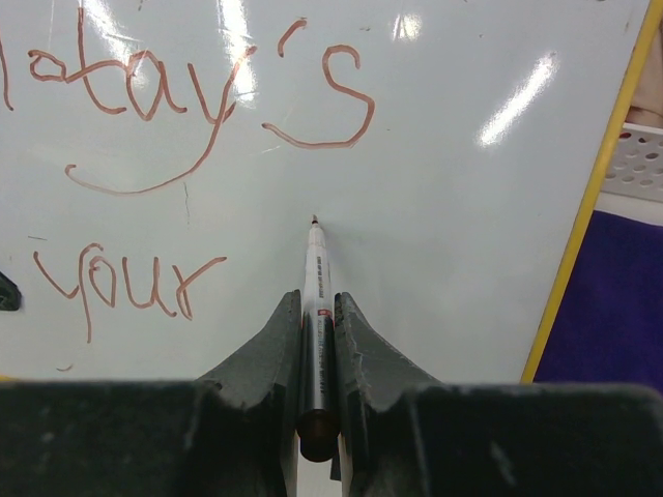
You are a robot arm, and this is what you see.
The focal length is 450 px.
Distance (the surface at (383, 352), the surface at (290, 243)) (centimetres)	14.1
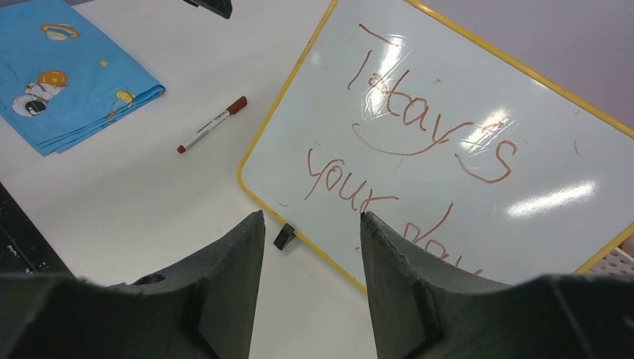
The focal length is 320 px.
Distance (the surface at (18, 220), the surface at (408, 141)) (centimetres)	43.8
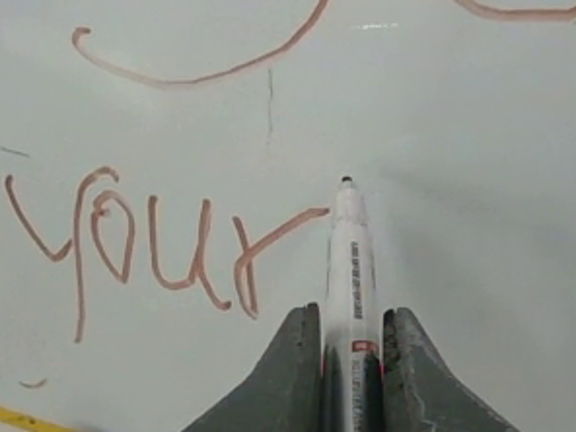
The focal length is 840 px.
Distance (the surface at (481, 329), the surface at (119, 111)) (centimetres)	12.8
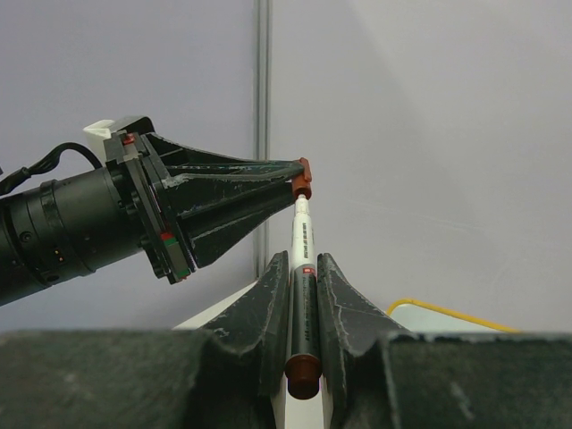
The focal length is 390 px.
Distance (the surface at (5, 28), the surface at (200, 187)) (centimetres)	49.8
